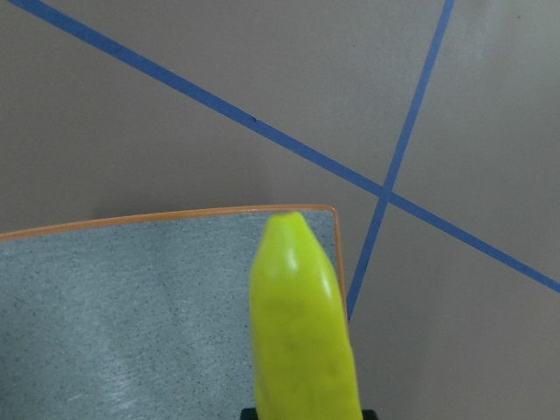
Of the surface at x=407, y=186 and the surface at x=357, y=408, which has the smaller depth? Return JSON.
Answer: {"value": "surface at x=357, y=408"}
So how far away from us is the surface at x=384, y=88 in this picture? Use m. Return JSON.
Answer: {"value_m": 0.362}
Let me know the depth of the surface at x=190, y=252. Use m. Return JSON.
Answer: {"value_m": 0.245}
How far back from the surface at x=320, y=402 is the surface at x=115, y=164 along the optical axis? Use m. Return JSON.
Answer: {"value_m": 0.134}
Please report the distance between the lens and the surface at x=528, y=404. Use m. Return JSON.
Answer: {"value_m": 0.437}
